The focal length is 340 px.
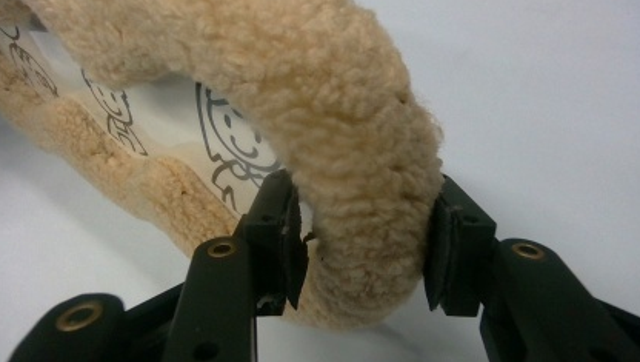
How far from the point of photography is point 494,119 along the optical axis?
19.5 cm

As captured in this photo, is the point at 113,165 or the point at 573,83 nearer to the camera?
the point at 113,165

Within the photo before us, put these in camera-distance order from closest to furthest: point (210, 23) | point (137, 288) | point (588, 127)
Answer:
1. point (210, 23)
2. point (137, 288)
3. point (588, 127)

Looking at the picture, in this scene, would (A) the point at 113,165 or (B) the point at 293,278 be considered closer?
(B) the point at 293,278

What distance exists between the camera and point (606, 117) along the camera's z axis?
7.39 inches

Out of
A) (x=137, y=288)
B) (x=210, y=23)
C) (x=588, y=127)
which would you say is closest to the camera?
(x=210, y=23)

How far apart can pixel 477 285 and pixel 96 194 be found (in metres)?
0.21

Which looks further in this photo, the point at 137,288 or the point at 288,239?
the point at 137,288

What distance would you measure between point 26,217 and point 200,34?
7.74 inches

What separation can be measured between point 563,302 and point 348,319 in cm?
5.1

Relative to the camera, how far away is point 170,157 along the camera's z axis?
0.15 metres

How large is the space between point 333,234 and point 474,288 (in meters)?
0.03

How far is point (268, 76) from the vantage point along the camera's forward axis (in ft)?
0.23

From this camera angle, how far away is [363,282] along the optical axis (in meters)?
0.08

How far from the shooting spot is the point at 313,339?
0.14 meters

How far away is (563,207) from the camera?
6.37 inches

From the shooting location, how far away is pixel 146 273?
16.6cm

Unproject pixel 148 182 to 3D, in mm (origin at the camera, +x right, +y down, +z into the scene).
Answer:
(-76, 1, 149)

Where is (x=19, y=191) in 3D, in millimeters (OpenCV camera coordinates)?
(-184, 7, 203)

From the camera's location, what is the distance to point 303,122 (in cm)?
7.2

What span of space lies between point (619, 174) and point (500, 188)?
6.0cm

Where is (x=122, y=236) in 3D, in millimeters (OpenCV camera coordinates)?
(-106, 30, 179)

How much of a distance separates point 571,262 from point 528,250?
0.10 metres
